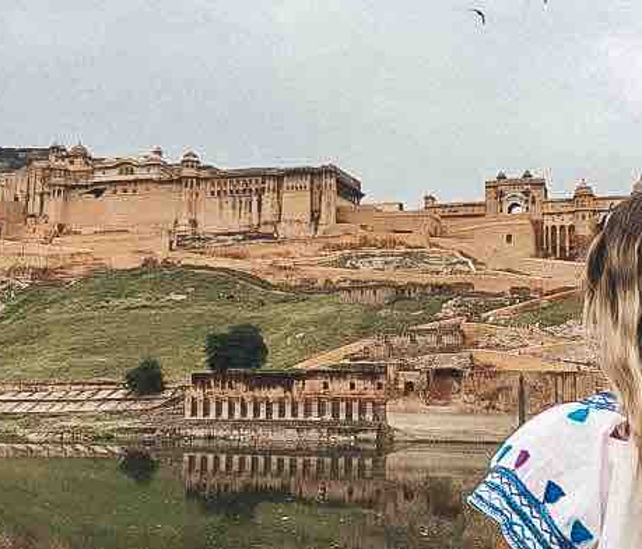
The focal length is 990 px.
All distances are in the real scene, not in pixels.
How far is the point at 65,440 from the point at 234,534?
1836 centimetres

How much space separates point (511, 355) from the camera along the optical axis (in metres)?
35.7

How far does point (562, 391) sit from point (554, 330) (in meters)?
9.73

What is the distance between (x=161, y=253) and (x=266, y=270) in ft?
25.3

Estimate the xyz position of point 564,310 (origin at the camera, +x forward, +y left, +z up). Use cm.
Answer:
(4592, -1137, -170)

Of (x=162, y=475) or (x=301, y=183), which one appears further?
(x=301, y=183)

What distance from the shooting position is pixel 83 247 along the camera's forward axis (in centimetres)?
6655

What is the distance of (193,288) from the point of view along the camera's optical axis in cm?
5896

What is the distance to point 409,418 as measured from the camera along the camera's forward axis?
34198 millimetres

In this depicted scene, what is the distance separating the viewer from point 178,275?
6122 centimetres

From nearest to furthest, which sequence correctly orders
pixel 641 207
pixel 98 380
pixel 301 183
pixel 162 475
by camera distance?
pixel 641 207, pixel 162 475, pixel 98 380, pixel 301 183

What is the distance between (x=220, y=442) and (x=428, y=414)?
7.28 m

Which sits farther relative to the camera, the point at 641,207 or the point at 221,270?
the point at 221,270

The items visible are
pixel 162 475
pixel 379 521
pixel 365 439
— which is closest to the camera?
pixel 379 521

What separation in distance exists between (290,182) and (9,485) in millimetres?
47500

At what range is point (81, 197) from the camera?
238 feet

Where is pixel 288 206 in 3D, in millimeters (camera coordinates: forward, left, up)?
(68232, 2221, 4744)

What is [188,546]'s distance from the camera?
1556 cm

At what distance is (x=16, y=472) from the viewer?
24946mm

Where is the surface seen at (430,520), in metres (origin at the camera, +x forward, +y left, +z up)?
(18.03, -1.99, -4.49)

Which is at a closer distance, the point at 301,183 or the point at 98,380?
the point at 98,380

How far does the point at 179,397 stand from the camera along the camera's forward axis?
37.3m

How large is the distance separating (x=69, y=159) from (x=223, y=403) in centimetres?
4657
